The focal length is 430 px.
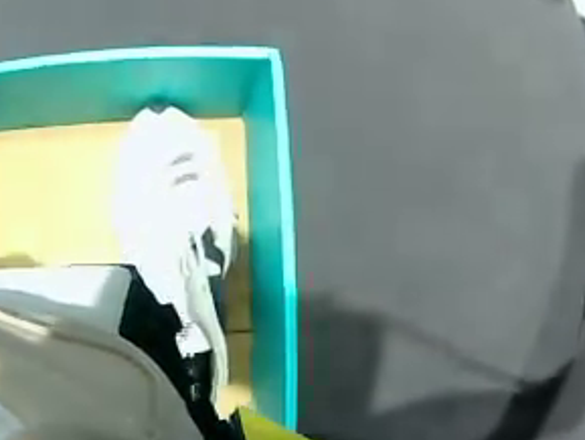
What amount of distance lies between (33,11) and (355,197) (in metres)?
0.41

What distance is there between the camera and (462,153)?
18.97 inches

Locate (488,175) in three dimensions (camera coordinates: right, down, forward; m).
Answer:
(0.244, -0.058, 0.490)

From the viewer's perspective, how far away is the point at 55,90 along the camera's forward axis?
0.29 meters

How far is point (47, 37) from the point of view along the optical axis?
376 millimetres

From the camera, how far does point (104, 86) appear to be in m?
0.30

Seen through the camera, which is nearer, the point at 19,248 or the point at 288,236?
the point at 288,236

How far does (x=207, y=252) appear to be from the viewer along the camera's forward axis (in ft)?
1.07

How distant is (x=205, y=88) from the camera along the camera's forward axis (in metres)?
0.34

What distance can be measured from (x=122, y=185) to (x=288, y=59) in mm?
228

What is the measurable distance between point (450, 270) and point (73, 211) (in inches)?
15.87

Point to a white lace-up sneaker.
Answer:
[73,400]

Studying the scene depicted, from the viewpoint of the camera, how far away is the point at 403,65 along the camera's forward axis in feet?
1.55

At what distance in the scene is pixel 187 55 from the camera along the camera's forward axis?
27.4 cm

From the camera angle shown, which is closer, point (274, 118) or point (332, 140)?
point (274, 118)

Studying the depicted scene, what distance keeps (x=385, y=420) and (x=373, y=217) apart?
0.22m

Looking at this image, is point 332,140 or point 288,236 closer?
point 288,236

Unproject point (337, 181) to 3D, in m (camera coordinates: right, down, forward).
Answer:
(0.046, -0.039, 0.438)
